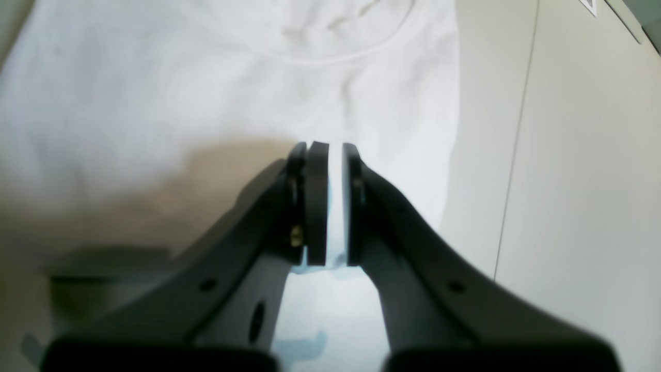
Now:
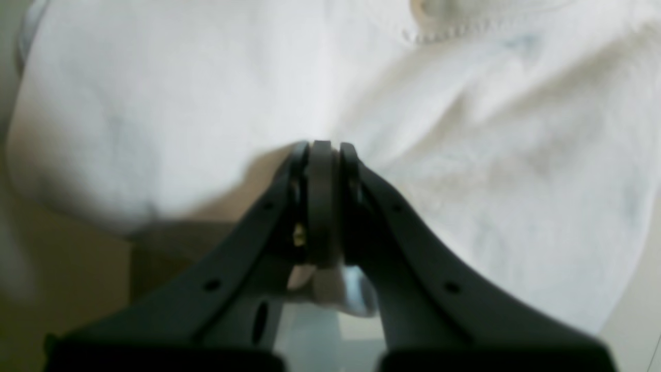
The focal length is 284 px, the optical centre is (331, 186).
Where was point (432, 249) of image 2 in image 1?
on the gripper
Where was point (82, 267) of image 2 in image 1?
out of view
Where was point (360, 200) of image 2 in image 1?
on the gripper
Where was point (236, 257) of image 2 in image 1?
on the gripper
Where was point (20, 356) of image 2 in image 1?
out of view
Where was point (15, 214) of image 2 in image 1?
out of view
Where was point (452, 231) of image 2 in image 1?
out of view
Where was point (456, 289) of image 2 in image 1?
on the gripper
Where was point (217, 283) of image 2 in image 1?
on the gripper
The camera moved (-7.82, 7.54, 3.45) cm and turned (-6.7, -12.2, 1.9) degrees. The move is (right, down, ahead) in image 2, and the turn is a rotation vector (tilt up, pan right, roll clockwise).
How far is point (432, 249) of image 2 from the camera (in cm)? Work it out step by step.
Same point in image 1: it moves with the camera, so can't triangulate
Depth by eye ≈ 6.6 cm
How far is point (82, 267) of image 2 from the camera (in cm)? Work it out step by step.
Same point in image 1: out of view, so can't triangulate
Depth by eye ≈ 12.0 cm
